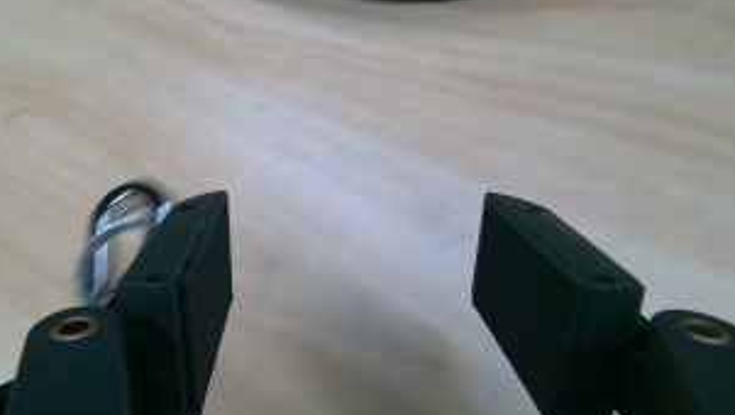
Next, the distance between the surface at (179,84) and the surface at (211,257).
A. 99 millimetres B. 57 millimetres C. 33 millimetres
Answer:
A.
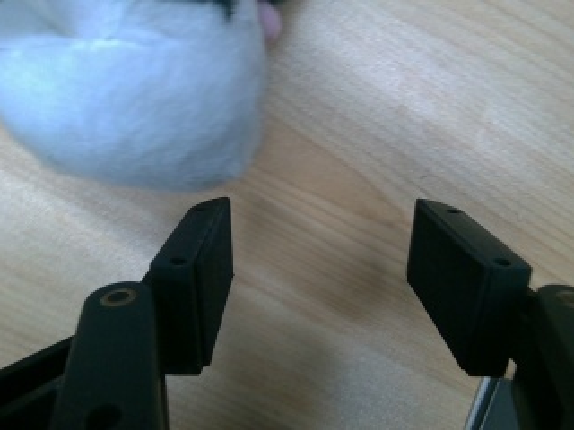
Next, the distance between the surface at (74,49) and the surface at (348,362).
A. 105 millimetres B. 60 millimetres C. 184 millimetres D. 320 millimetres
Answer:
A.
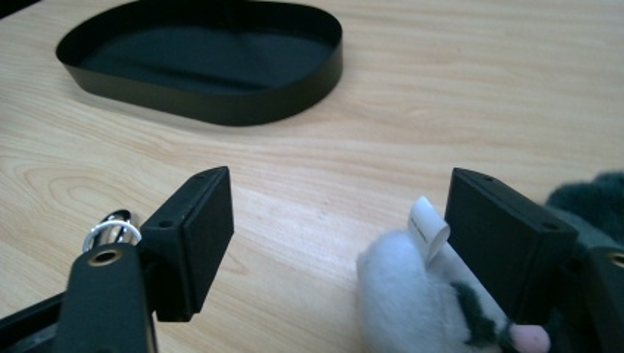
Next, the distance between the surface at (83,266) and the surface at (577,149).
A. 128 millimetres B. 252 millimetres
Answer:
B.
